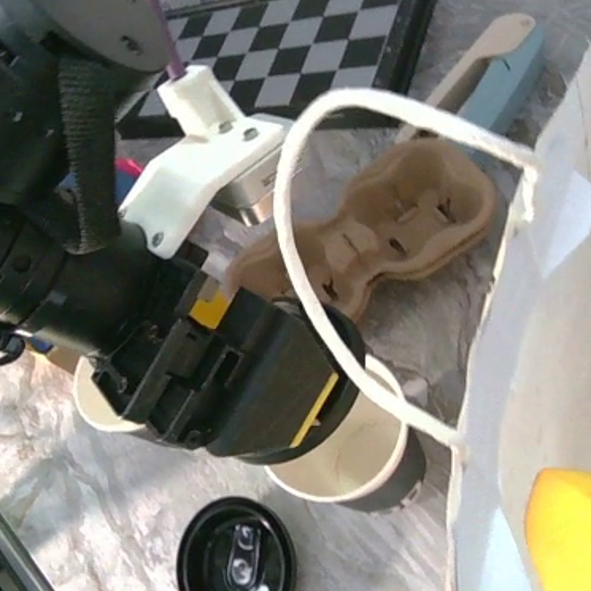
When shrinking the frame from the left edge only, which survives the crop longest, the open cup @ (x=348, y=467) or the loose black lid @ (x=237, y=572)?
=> the open cup
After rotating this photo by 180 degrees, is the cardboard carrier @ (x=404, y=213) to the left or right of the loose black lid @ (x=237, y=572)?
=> left
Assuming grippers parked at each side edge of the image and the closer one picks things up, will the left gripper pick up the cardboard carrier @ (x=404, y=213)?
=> no
